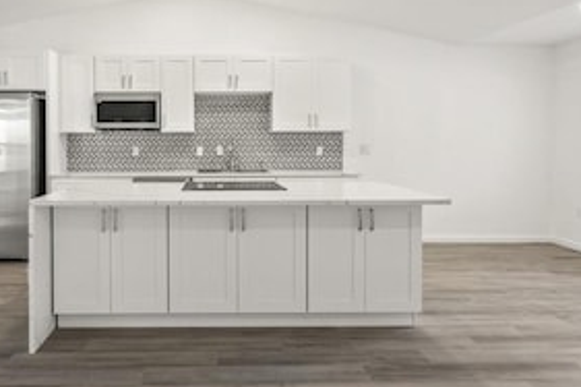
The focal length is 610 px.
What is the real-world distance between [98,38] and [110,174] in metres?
1.52

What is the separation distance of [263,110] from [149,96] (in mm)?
1249

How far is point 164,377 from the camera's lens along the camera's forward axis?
9.97 ft

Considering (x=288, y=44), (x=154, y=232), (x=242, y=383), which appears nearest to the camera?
(x=242, y=383)

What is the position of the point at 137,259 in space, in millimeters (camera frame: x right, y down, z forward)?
(-956, 403, 3690)

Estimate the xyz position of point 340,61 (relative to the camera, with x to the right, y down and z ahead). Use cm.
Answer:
(48, -139, 639)

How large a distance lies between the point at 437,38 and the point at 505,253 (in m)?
2.42

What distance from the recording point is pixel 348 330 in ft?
12.9

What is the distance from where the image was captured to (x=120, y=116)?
6004mm

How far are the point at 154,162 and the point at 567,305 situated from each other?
4.00 m

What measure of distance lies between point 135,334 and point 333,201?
144 cm

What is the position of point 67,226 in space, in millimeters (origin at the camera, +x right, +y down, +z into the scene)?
(-1373, 200, 3586)

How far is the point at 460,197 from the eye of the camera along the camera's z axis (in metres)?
7.21

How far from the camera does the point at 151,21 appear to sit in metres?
6.46

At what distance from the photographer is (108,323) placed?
148 inches

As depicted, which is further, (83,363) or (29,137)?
(29,137)

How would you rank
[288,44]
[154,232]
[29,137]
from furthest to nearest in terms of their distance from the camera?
[288,44] → [29,137] → [154,232]

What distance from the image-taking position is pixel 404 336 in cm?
384

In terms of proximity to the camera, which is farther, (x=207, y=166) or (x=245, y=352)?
(x=207, y=166)

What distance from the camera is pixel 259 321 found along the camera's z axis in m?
3.92

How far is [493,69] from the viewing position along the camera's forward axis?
7175 mm

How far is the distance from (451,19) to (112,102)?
136 inches

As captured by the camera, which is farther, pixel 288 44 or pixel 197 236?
pixel 288 44
